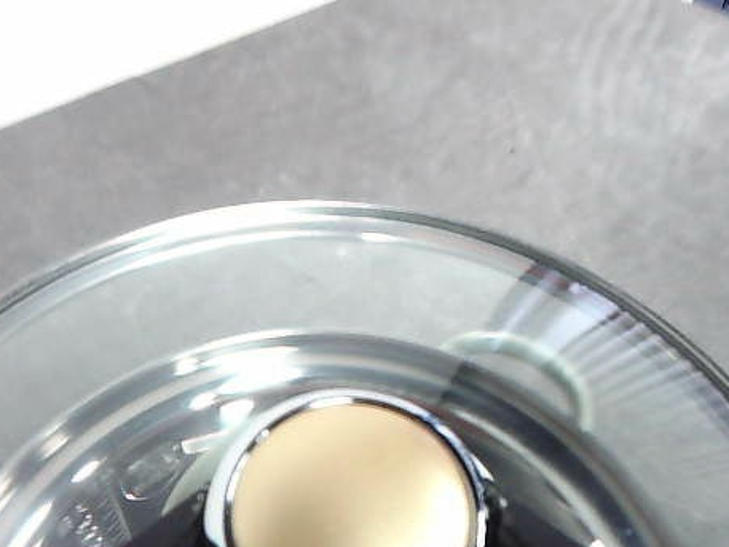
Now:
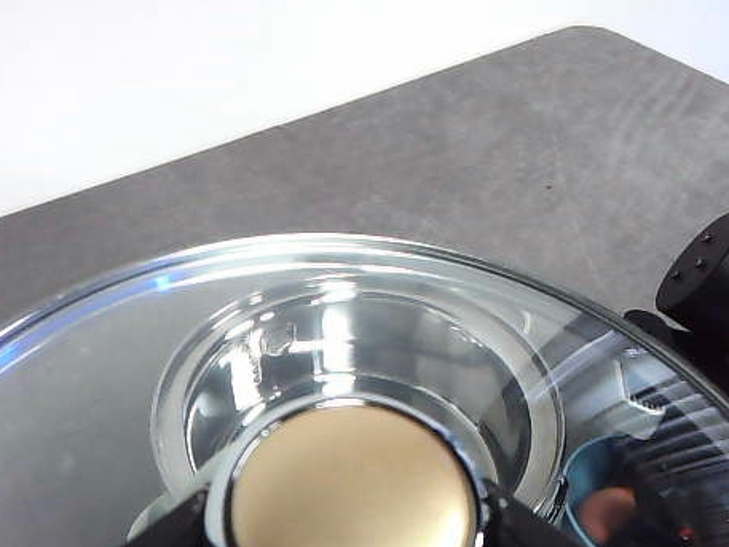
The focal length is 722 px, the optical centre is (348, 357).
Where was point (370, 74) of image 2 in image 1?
[257, 0]
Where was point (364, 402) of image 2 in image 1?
moved
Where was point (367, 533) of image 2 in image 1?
moved
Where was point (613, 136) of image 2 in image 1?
[580, 76]
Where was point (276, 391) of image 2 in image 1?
out of view
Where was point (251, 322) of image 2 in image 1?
out of view
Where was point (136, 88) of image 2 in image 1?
out of view
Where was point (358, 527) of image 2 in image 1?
moved
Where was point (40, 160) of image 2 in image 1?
out of view
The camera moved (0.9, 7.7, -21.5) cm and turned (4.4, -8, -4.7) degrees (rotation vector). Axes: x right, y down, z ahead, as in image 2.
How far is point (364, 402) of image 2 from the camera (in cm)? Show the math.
In image 1: it moved, so can't triangulate
Depth ≈ 11.7 cm
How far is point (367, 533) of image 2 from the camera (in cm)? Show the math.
In image 1: it moved, so can't triangulate
Depth ≈ 10.1 cm
